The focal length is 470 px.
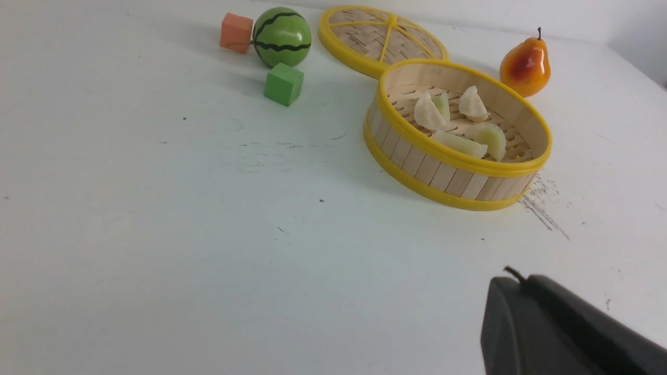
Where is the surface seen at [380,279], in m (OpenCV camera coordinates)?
(0.040, 0.078, 0.426)

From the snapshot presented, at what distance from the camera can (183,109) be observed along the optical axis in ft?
1.748

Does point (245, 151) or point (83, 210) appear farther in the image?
point (245, 151)

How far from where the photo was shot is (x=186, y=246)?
39.9cm

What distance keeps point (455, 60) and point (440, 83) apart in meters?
0.199

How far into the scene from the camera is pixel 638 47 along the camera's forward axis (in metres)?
1.161

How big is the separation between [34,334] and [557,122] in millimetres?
739

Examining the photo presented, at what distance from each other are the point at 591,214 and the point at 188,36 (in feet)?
1.909

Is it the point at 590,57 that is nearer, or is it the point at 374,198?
the point at 374,198

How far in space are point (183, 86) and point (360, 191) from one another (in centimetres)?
25.1

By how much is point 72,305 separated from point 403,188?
1.111 feet

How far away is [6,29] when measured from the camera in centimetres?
55.8

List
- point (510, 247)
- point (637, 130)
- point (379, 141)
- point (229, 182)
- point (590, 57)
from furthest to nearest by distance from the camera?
point (590, 57)
point (637, 130)
point (379, 141)
point (510, 247)
point (229, 182)

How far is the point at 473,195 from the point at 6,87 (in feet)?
1.655

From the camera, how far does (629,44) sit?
114.6cm

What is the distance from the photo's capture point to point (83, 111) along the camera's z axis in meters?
0.489

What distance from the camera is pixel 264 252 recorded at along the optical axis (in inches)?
16.35

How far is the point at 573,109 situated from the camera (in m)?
0.812

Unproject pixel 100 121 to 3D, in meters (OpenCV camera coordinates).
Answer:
(-0.242, -0.074, 0.485)

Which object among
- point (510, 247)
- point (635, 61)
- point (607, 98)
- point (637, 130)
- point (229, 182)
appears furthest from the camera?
point (635, 61)

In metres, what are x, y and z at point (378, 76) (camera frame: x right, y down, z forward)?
(0.062, -0.173, 0.696)

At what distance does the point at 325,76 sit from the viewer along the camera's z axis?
0.674m

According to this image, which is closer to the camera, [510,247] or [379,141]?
[510,247]
